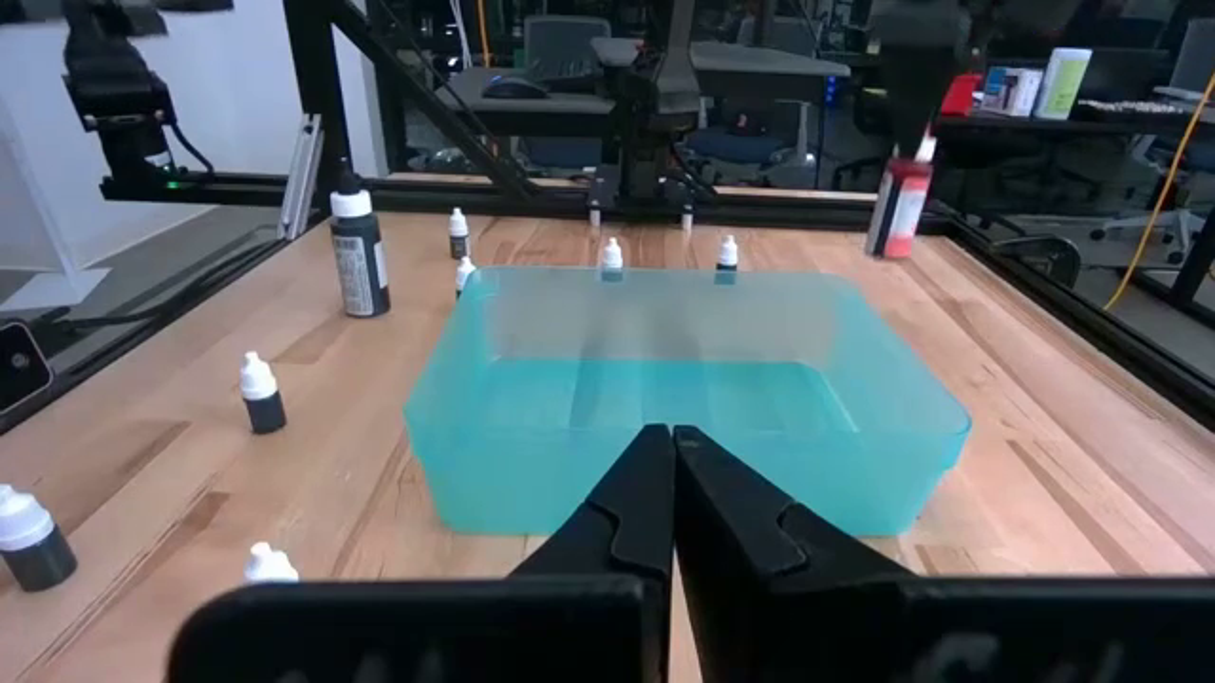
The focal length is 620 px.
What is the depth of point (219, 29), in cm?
273.6
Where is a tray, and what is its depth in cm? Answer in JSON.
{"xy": [693, 397], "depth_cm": 40.4}
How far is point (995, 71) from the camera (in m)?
2.19
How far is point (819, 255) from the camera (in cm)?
65.4
